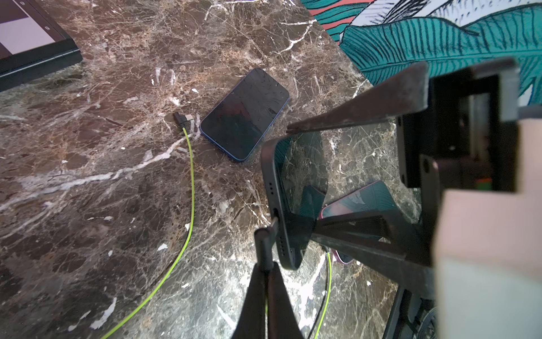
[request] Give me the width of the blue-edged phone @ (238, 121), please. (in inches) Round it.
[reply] 3 in or so.
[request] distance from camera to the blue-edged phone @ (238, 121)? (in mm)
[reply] Roughly 255 mm from the viewpoint.
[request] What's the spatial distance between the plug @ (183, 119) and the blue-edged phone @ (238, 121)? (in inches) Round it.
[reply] It comes to 3 in.
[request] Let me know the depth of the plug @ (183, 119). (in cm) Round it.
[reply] Around 23 cm.
